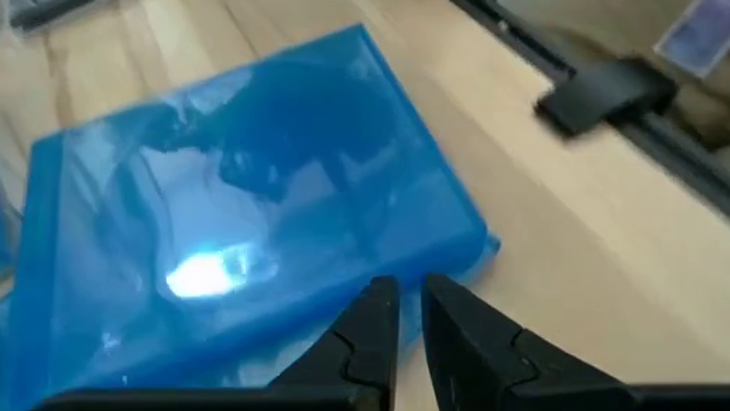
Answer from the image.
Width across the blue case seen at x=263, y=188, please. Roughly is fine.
174 millimeters, roughly.
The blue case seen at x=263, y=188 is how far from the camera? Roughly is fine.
About 184 millimeters from the camera.
